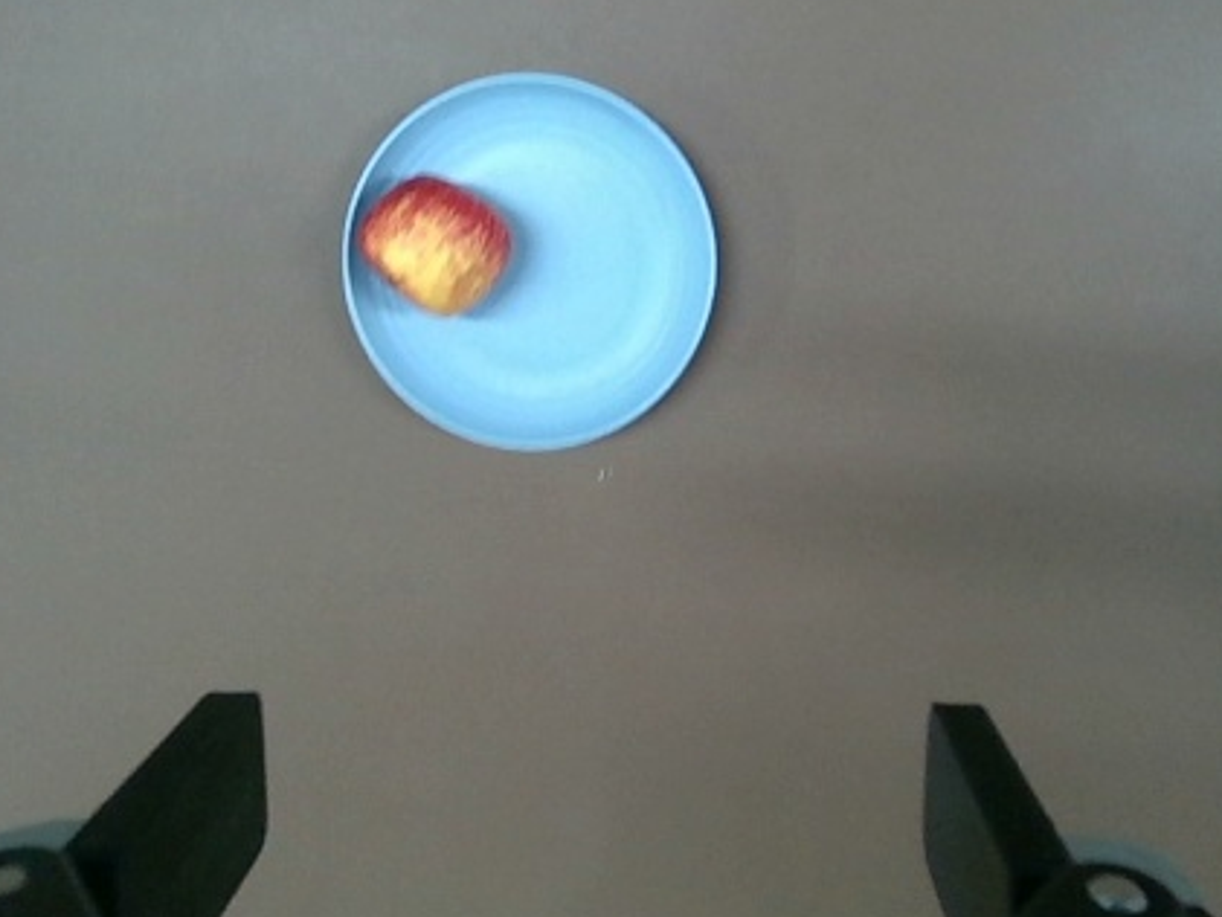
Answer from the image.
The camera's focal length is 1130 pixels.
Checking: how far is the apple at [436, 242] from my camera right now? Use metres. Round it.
0.55

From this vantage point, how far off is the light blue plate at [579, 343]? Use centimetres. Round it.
62

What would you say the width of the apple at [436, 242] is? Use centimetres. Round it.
7

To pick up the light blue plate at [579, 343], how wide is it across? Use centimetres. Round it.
20

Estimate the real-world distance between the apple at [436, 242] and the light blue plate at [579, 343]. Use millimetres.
108

